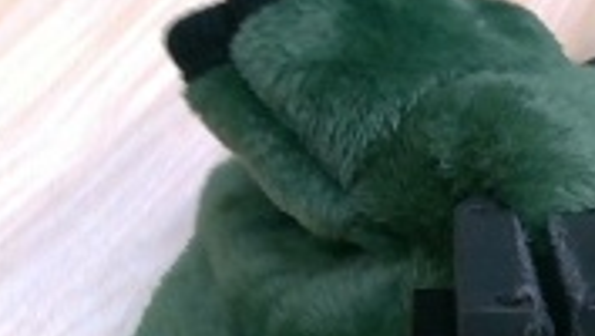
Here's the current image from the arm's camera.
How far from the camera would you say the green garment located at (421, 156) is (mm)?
about 123 millimeters
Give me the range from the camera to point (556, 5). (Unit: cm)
about 32.1 centimeters
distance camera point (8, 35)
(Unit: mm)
about 262 millimeters
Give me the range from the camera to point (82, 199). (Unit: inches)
about 9.1 inches
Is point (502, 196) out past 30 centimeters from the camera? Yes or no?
no
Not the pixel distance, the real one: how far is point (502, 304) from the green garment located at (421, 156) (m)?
about 0.049 meters
